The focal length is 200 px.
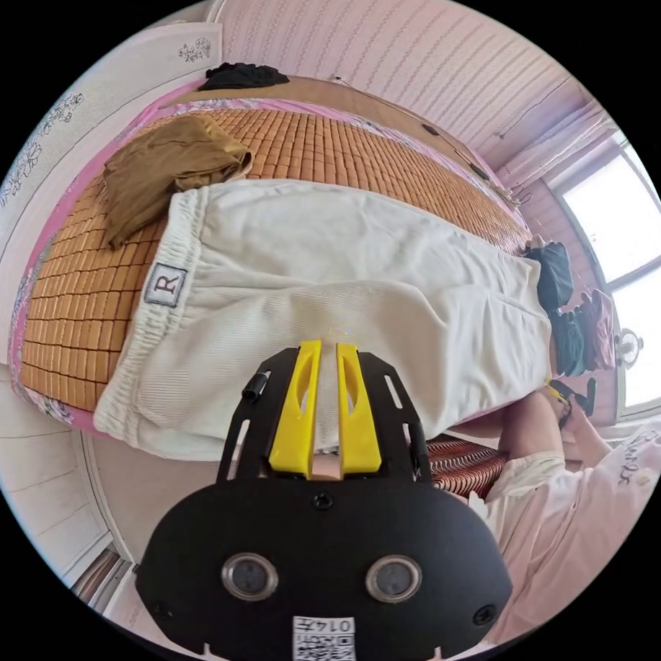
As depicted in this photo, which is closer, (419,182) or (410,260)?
(410,260)

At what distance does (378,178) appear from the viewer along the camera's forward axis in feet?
1.29

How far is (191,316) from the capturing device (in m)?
0.20

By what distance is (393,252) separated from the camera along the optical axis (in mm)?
324

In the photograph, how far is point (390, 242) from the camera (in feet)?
1.08

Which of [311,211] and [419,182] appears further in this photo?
[419,182]

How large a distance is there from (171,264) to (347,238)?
246 mm

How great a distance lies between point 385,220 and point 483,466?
54.8 cm

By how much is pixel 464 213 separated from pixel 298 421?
2.441 feet

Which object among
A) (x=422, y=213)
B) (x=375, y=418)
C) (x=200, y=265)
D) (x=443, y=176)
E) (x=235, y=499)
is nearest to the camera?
(x=235, y=499)

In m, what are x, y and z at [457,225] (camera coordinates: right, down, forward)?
(0.355, -0.300, 0.463)

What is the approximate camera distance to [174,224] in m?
0.19

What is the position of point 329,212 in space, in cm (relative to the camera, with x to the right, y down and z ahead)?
(-0.2, -19.0, 29.6)

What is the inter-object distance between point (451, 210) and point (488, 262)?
0.610ft

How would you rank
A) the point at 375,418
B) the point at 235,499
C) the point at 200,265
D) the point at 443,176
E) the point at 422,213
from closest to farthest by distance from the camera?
the point at 235,499 → the point at 375,418 → the point at 200,265 → the point at 422,213 → the point at 443,176

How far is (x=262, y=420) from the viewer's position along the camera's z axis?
0.07 metres

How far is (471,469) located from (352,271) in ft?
1.49

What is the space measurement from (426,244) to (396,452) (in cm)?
41.1

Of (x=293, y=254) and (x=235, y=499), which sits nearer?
(x=235, y=499)

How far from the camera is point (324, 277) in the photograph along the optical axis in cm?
26.5

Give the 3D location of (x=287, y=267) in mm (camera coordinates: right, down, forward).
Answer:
(-55, -81, 248)

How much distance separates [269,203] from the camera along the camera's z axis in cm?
25.7

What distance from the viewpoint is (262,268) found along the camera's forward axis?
0.24 m
